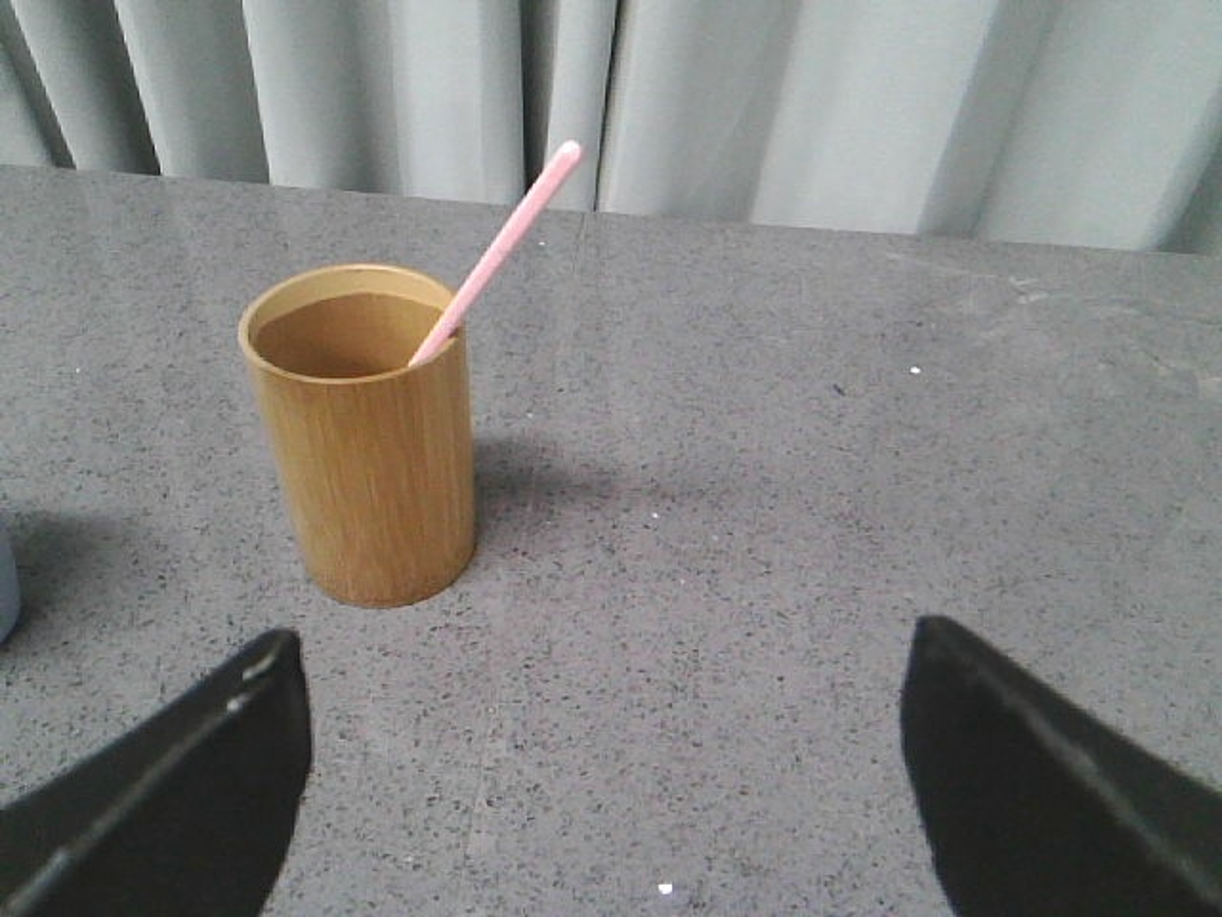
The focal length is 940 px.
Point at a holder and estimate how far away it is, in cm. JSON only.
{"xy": [367, 461], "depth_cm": 35.3}
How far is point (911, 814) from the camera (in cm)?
35.8
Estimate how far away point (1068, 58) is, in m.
0.642
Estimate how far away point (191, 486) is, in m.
0.467
